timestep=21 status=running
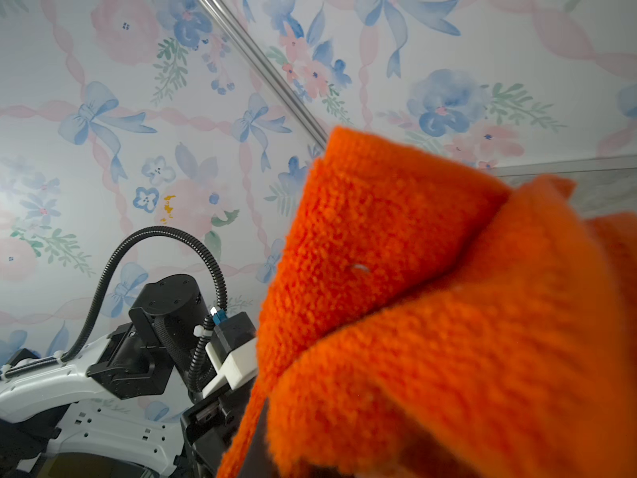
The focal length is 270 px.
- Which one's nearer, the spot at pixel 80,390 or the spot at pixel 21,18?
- the spot at pixel 80,390
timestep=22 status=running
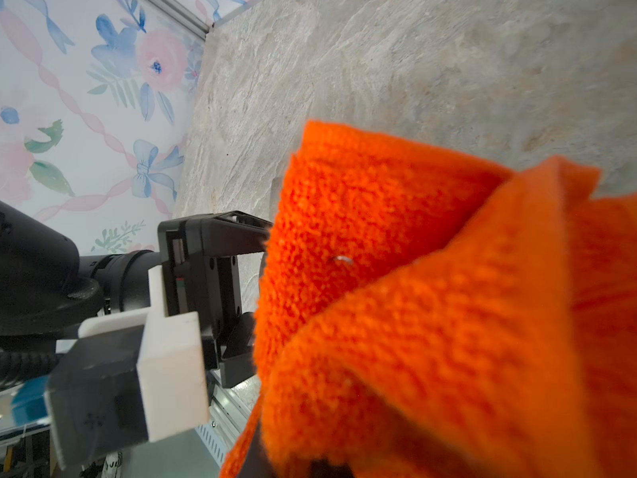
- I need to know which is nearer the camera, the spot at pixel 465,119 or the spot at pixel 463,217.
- the spot at pixel 463,217
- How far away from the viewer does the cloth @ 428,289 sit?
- 5.8 centimeters
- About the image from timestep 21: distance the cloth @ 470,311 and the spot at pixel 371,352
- 2.1 centimeters
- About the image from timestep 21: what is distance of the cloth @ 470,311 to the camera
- 5.4 centimeters
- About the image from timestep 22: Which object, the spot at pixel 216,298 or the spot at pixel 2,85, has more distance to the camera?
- the spot at pixel 2,85
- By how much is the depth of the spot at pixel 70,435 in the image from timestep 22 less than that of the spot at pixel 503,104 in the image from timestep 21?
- 40.5 centimeters
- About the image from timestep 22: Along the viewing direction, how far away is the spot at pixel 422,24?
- 33.5 centimeters
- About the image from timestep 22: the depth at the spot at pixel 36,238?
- 13.3 centimeters
